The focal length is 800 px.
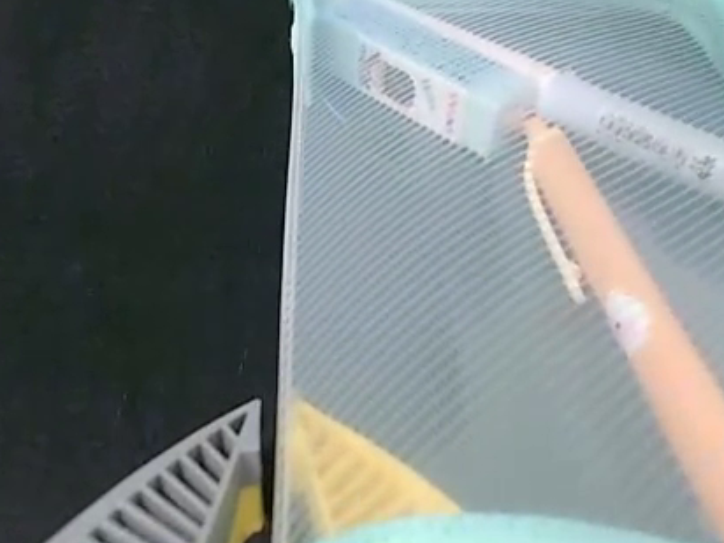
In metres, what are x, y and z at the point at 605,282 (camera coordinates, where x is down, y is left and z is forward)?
(0.002, -0.052, 0.175)

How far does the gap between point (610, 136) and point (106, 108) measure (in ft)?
0.404

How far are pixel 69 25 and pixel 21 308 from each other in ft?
0.243

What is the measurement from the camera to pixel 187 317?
0.686 ft

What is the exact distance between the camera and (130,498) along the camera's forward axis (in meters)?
0.093

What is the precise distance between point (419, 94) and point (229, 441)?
0.104 meters

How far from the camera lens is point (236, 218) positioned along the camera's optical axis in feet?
0.680

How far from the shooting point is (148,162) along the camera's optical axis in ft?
0.674

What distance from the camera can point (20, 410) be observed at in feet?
0.686

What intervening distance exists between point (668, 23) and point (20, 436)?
19.3 centimetres

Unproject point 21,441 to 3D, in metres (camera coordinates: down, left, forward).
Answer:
(0.046, 0.092, 0.210)

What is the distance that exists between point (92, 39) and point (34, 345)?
0.265ft

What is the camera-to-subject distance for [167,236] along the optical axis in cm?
20.7

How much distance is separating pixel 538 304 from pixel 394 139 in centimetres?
5.0

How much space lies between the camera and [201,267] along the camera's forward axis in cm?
20.8

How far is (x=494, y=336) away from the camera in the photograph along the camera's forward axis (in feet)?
0.558

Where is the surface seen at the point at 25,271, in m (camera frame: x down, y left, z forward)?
(0.000, 0.089, 0.206)

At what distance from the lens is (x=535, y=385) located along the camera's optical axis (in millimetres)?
165
